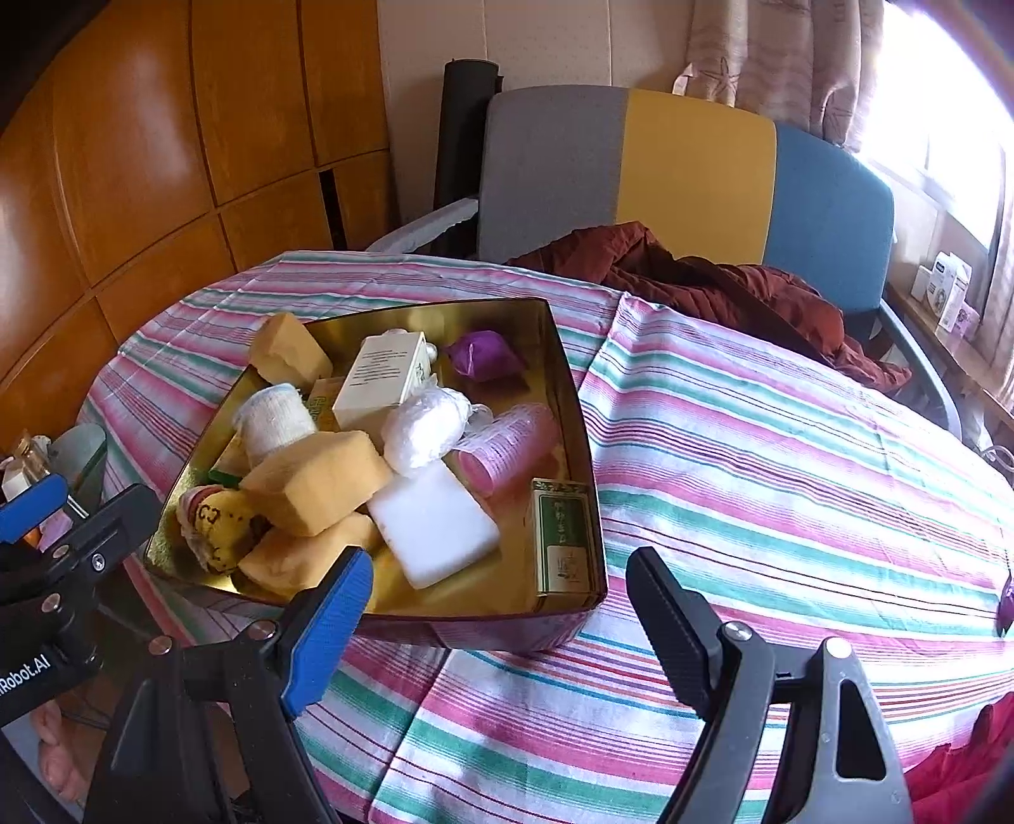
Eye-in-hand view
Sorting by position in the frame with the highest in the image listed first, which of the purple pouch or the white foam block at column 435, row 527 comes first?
The purple pouch.
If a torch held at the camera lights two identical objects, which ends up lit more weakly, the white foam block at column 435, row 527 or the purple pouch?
The purple pouch.
